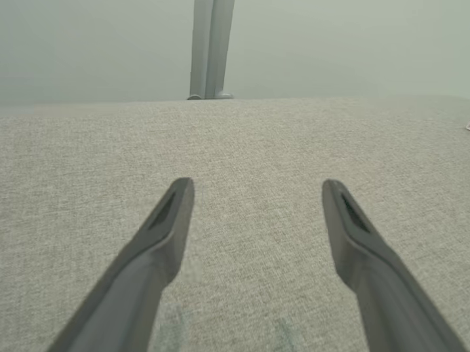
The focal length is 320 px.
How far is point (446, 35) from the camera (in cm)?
78.0
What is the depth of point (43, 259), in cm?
14.9
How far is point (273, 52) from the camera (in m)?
0.658
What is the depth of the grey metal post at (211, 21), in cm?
58.8
